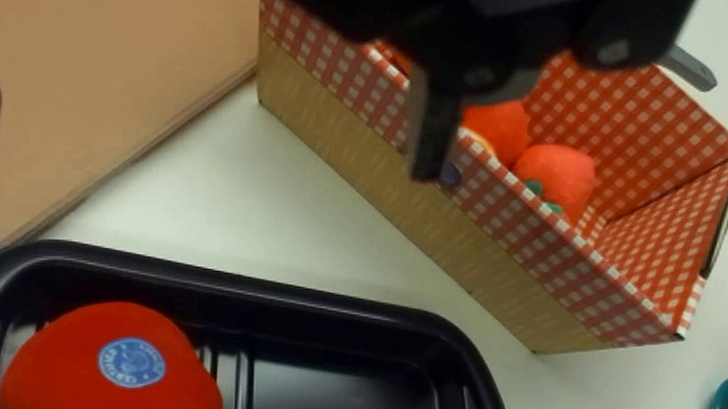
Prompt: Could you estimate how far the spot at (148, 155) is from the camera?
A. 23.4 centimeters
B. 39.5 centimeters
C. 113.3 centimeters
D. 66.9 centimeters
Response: B. 39.5 centimeters

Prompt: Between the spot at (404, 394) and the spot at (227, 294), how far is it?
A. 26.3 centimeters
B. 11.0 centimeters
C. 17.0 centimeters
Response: B. 11.0 centimeters

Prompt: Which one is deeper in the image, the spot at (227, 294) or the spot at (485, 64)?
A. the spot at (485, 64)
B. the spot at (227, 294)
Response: B. the spot at (227, 294)

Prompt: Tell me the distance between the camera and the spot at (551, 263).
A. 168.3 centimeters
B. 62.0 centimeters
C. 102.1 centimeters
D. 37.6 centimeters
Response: D. 37.6 centimeters

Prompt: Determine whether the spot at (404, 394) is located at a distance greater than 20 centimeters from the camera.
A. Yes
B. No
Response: A. Yes

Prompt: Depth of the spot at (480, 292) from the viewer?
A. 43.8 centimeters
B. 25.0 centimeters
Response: A. 43.8 centimeters

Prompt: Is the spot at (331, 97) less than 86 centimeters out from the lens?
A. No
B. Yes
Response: B. Yes

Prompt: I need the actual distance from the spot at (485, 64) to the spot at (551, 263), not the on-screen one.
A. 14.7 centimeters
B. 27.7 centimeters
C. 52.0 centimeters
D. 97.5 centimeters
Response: B. 27.7 centimeters

